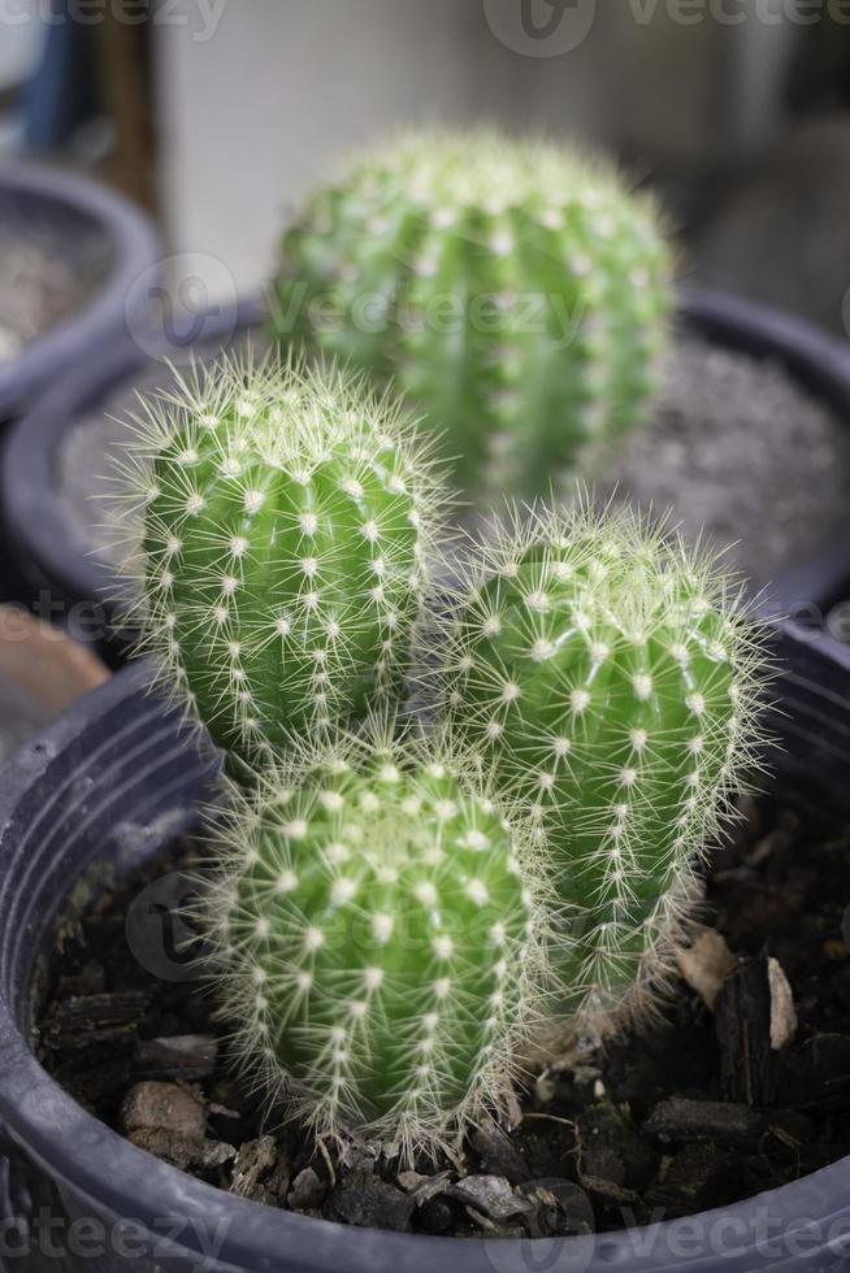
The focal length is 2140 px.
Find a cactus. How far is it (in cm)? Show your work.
Location: (606, 724)
Endpoints: (582, 509), (637, 1008)
Apparent span = √((637 − 582)² + (1008 − 509)²) = 502 px
True span ≈ 7.5 cm
Depth = focal length × true span / apparent span = 2140 × 7.5 / 502 = 32.0 cm
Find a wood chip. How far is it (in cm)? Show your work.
Location: (780, 1007)
Endpoints: (776, 959), (784, 1047)
Apparent span = √((784 − 776)² + (1047 − 959)²) = 88 px
True span ≈ 1.5 cm
Depth = focal length × true span / apparent span = 2140 × 1.5 / 88 = 36.5 cm
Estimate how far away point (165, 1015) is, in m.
0.36
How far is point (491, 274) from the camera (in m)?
0.46
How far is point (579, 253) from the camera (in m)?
0.47
